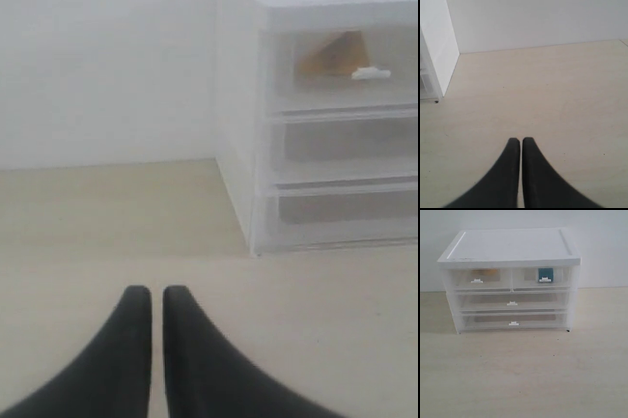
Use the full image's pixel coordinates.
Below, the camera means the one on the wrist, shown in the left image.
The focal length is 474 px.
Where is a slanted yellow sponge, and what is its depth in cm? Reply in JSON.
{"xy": [331, 53], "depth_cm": 39.3}
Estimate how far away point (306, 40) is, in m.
0.39
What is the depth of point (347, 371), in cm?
35.2
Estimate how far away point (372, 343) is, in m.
0.37
